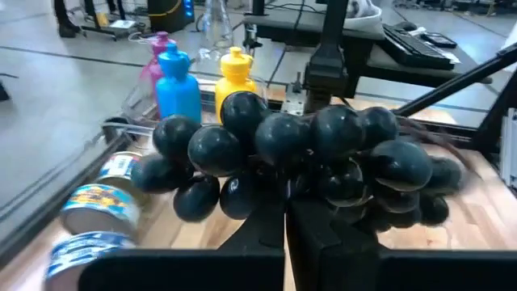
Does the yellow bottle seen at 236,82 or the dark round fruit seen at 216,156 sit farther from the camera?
the yellow bottle

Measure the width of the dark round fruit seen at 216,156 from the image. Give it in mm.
around 21 mm

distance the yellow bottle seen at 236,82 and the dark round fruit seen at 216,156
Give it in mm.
around 346 mm

